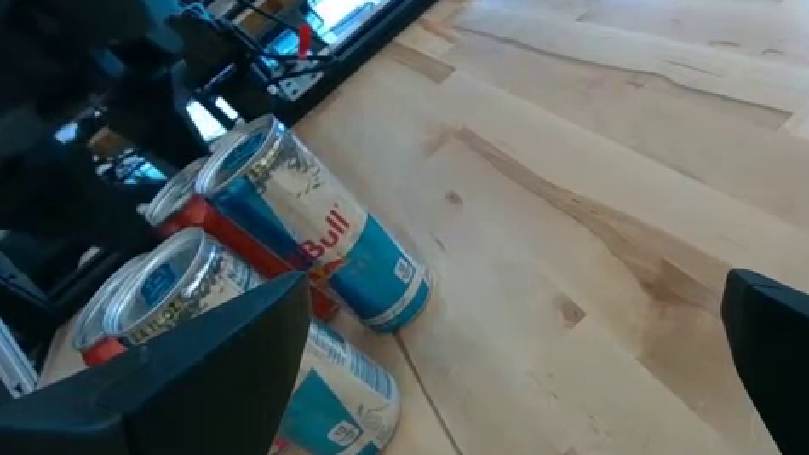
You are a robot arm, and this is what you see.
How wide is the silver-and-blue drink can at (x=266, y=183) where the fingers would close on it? Looks like 0.046 m.
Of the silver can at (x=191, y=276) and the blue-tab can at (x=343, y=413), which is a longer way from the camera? The more distant is the blue-tab can.
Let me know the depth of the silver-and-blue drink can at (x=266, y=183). It's about 0.256 m away.
